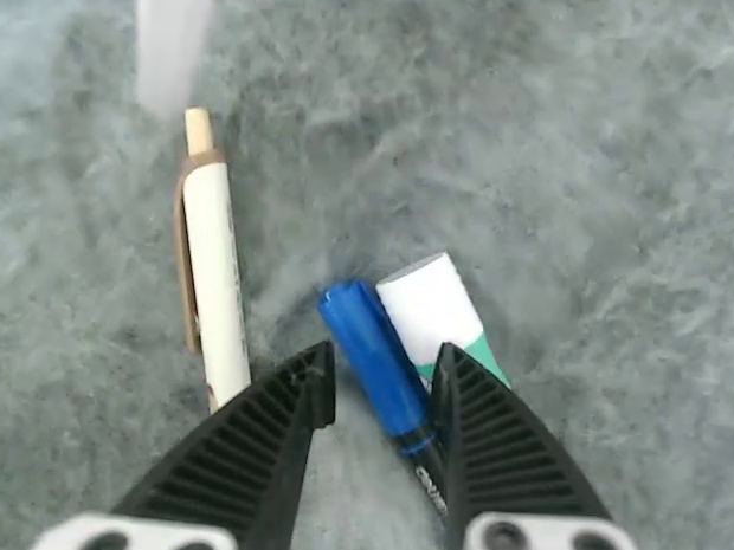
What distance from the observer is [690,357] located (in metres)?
0.141

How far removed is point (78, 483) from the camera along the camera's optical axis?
14.4cm

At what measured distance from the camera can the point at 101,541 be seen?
73mm

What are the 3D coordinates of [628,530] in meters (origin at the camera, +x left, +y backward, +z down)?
(-0.071, -0.145, 0.070)

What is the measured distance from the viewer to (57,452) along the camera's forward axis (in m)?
0.144

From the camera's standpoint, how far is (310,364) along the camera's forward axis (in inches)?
4.59

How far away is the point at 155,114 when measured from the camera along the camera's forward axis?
14.1 cm

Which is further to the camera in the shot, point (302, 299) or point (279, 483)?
point (302, 299)

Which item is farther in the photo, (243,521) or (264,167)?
(264,167)

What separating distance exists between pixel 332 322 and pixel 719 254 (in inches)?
4.09

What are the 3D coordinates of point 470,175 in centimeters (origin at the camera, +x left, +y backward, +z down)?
(-2.7, -13.8, -2.6)

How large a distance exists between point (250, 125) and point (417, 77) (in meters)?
0.045

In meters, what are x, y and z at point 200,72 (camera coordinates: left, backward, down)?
(0.043, -0.140, -0.052)

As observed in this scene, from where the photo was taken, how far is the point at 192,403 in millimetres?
143

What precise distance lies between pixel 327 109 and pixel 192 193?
4.0 centimetres

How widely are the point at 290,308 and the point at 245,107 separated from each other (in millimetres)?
54

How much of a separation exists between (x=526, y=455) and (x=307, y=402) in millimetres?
45

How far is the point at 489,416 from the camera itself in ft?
0.330

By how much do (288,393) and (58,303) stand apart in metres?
0.074

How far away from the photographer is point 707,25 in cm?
13.8

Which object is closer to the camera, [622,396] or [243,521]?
[243,521]
